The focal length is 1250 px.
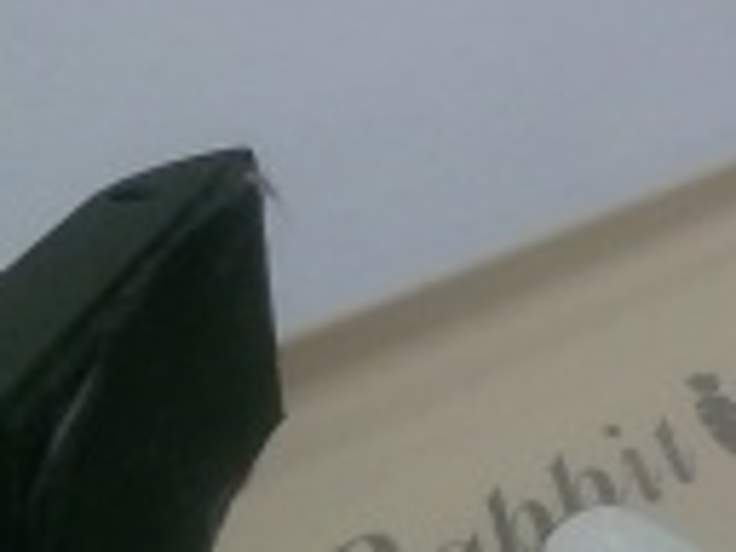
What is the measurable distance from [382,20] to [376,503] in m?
0.16

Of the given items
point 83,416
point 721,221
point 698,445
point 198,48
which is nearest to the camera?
point 83,416

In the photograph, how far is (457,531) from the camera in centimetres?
20.8

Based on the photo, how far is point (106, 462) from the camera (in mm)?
77

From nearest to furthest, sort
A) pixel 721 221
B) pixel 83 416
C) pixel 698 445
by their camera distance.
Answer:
1. pixel 83 416
2. pixel 698 445
3. pixel 721 221

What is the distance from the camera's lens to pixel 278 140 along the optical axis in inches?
11.29

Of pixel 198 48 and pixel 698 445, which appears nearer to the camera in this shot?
pixel 698 445

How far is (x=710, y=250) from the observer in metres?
0.26

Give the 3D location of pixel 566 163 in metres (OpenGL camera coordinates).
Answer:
(0.046, 0.026, -0.287)

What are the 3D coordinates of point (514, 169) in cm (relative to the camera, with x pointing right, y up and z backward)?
(3.4, 2.4, -28.5)

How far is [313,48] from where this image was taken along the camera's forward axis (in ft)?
1.04

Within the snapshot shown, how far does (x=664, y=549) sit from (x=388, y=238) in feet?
0.30

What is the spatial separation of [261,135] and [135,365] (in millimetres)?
211

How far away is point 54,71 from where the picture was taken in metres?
0.30

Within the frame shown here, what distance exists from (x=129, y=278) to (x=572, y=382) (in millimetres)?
161

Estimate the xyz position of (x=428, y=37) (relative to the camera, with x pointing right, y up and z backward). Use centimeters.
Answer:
(1.6, 6.2, -32.6)

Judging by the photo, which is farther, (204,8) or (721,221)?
(204,8)

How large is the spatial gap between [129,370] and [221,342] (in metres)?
0.01

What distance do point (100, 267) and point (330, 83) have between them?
0.23 m

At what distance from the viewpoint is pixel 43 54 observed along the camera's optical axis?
306 millimetres

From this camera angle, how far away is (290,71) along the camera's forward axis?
12.14 inches

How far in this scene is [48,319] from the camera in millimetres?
76
